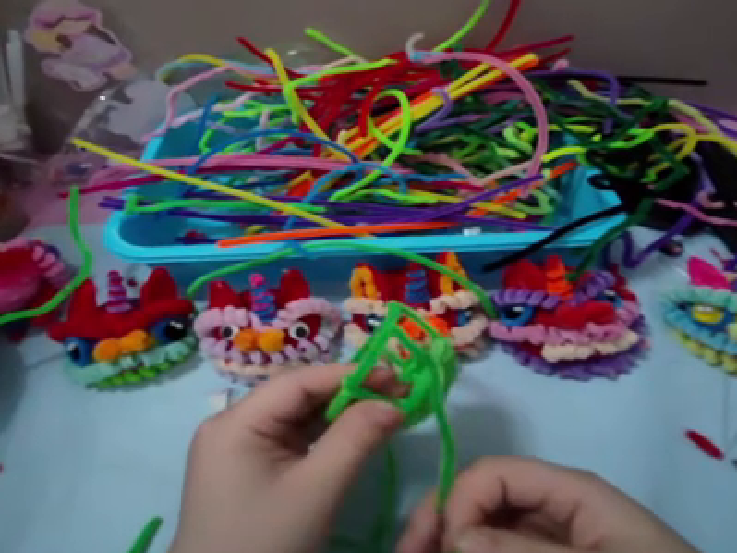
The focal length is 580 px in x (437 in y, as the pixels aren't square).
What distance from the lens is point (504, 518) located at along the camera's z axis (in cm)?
28.0

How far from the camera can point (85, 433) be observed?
1.257 feet

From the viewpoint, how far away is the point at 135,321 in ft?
1.253

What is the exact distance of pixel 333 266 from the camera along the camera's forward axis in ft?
1.271

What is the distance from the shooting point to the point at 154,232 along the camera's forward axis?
1.399ft

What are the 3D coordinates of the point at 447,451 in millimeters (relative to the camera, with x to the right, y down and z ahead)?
(31, 90, 267)

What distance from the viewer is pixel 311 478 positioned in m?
0.248

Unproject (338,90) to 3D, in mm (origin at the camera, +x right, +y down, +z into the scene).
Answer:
(-24, -196, 430)

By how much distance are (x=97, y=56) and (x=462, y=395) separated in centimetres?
44.8

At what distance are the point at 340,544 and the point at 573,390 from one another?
169 millimetres

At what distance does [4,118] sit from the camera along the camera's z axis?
474 mm

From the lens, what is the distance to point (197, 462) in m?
0.252

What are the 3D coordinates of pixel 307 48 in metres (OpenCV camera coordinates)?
(-0.054, -0.264, 0.461)

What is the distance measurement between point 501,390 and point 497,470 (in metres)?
0.131

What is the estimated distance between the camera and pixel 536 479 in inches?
10.28
